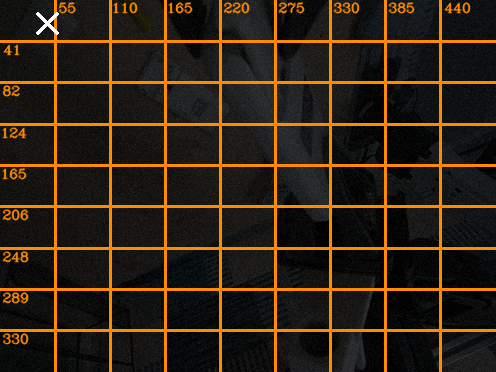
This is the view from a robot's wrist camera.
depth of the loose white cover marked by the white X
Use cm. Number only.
24.4
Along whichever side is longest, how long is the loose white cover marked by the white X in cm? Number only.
5.4
